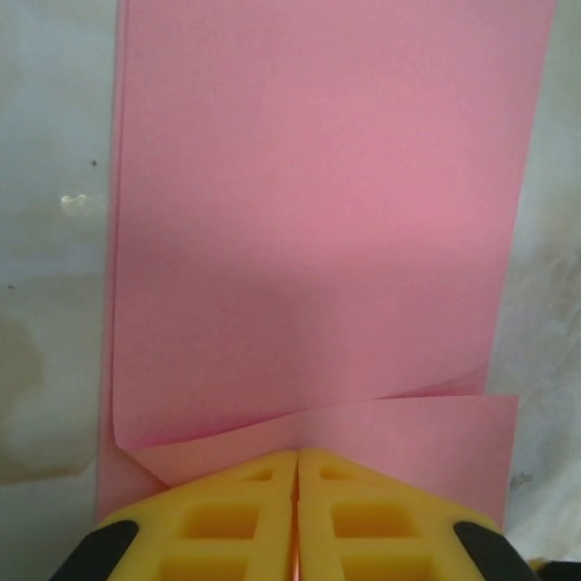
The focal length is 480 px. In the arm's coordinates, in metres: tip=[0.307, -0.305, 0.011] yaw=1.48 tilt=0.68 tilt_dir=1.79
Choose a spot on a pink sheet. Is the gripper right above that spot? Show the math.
Pink sheet: pixel (319, 152)
Spot straight below the gripper: (295, 470)
Gap right in the picture ≈ 0.005 m
Gap up in the picture ≈ 0.060 m
Picture right, in the arm's axes = (cos(yaw), sin(yaw)) = (cos(1.48), sin(1.48)) = (0.091, 0.996)
Picture up, in the arm's axes = (-sin(yaw), cos(yaw)) = (-0.996, 0.091)
Move = gap right · picture right + gap up · picture up = 0.005 · (0.091, 0.996) + 0.060 · (-0.996, 0.091) = (-0.059, 0.010) m
New position = tip + move = (0.307, -0.305) + (-0.059, 0.010) = (0.248, -0.295) m
Distance to move = √((-0.059)² + 0.010²) = 0.060 m
Lined up (within 0.02 m)? 0.060 ≥ 0.02, so no
